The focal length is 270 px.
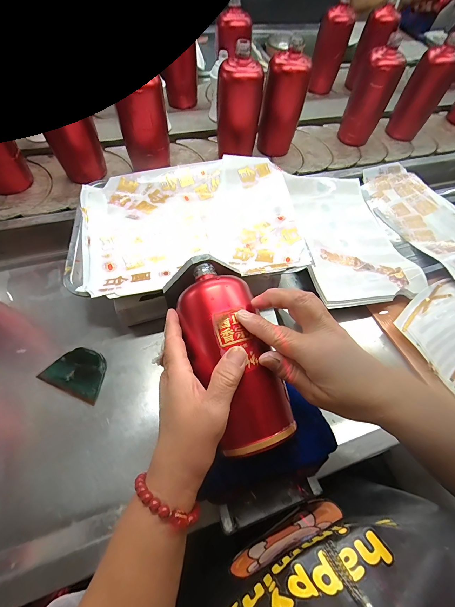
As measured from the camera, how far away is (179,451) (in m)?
0.194

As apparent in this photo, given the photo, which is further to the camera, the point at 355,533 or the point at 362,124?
the point at 362,124

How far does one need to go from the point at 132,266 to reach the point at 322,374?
0.301 m

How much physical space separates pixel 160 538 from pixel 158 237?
36.7 centimetres

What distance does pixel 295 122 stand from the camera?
563 millimetres

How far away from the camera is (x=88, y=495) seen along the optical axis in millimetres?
287

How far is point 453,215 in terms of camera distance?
20.77 inches

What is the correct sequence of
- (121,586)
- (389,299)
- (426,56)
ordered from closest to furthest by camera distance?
(121,586)
(389,299)
(426,56)

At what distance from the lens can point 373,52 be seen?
0.564 meters

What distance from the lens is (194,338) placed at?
0.259 meters

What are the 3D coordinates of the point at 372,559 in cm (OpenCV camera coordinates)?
(9.8, 17.3, 17.9)

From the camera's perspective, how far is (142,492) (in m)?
0.193

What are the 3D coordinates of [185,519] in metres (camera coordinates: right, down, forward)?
(-0.029, 0.149, 0.185)

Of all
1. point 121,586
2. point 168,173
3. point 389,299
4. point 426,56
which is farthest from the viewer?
point 426,56

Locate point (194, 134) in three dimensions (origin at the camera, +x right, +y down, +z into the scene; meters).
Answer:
(-0.078, -0.403, 0.641)

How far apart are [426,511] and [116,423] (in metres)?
0.317

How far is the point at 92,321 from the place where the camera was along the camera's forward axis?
15.83 inches

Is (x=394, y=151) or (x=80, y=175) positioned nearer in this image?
(x=80, y=175)

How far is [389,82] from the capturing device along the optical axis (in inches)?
21.49

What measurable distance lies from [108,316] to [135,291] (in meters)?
0.098

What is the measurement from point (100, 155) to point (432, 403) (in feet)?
2.108

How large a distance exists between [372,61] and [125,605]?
0.870m

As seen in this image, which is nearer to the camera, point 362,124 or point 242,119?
point 242,119
